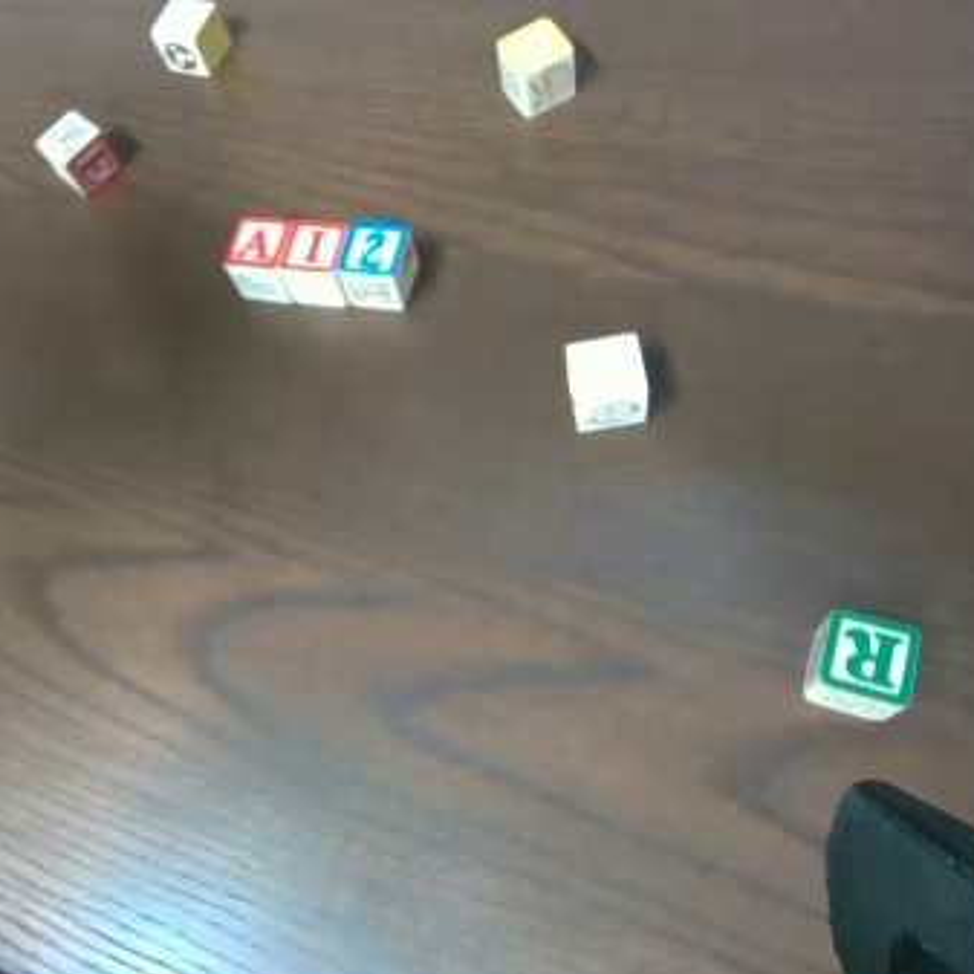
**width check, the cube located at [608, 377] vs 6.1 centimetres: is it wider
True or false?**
false

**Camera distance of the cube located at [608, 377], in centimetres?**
approximately 39.4 centimetres

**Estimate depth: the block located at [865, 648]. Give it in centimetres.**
approximately 33.2 centimetres

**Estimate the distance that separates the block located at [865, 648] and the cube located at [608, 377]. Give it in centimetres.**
approximately 14.4 centimetres

